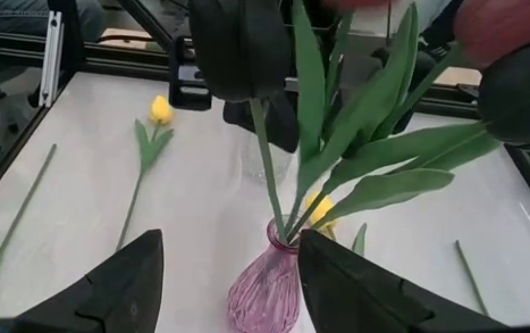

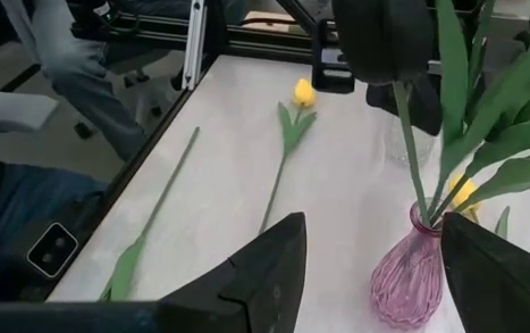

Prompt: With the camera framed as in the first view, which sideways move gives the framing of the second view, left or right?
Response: Left.

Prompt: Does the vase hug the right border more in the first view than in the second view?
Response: No.

